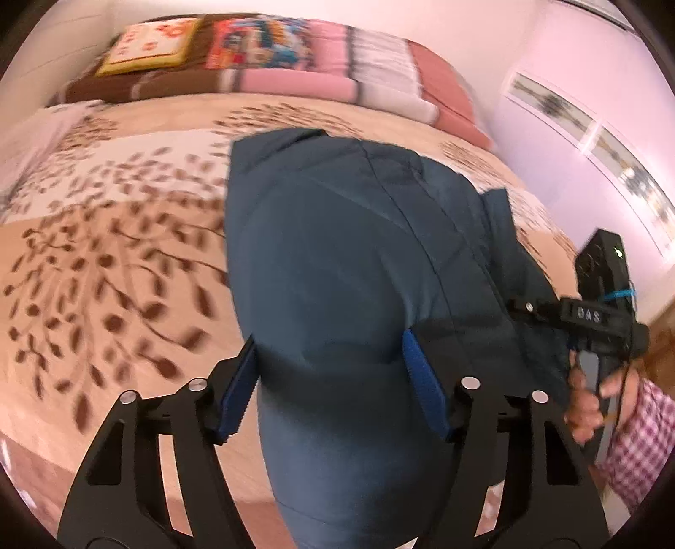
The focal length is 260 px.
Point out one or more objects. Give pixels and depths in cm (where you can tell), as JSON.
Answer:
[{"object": "beige leaf-print cover", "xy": [105, 262]}, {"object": "patterned cushion", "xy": [147, 46]}, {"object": "dark blue padded jacket", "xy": [349, 262], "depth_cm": 12.4}]

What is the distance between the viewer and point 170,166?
314 millimetres

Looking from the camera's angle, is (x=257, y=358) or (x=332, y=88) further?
(x=332, y=88)

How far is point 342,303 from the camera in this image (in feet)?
0.373

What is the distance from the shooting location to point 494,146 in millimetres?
949

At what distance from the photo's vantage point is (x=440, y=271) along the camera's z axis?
0.125 m

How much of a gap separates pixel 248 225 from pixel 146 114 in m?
0.615

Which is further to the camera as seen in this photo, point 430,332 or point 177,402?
point 430,332

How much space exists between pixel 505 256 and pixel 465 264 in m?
0.086

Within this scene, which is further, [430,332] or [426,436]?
[430,332]

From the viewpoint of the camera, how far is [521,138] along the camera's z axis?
1.273 metres

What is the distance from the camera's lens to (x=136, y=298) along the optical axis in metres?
0.188

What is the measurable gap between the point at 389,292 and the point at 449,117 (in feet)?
3.465

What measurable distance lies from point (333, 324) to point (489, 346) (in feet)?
0.264

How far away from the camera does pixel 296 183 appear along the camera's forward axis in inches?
5.99

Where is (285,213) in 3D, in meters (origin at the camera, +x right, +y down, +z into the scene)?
(-0.027, -0.032, 0.140)

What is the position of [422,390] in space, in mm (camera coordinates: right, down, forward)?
(32, 43, 83)

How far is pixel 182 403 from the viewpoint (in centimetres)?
6.0
